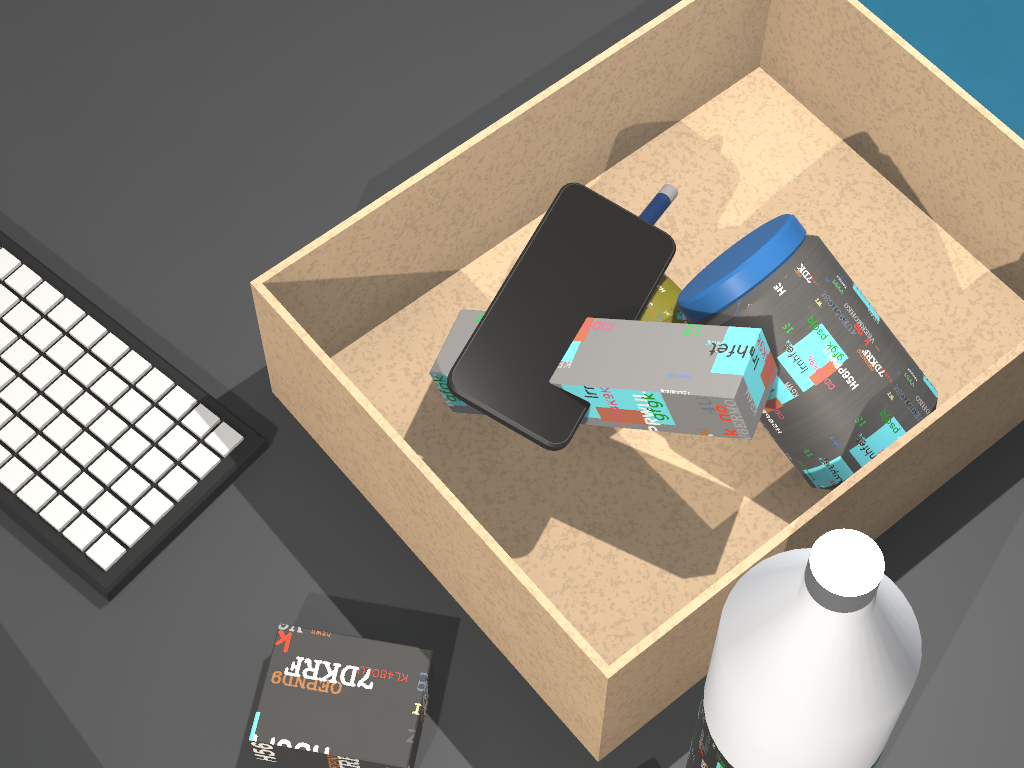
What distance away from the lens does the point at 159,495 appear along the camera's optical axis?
1.138m

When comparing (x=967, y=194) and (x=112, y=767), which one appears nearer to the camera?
(x=112, y=767)

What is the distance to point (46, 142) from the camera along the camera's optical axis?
128.6 centimetres

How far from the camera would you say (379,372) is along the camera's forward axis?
1.196m

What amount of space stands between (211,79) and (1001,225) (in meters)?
0.518

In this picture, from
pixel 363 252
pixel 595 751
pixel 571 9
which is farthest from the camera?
pixel 571 9

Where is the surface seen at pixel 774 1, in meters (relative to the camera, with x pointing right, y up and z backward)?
(0.166, 0.242, -1.256)

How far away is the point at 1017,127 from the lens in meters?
2.195

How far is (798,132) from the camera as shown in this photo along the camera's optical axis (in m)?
1.288

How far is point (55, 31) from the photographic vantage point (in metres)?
1.333

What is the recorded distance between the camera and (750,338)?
1.051m

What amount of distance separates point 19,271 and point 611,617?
1.383ft

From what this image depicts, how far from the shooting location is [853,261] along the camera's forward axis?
1237 mm

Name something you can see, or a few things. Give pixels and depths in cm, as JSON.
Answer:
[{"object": "box", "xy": [651, 374], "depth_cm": 106.0}]

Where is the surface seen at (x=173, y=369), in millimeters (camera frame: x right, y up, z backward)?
(-202, 9, -1184)

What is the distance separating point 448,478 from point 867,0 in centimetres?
131.1

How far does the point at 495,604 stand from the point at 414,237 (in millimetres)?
234

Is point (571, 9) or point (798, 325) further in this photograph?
point (571, 9)
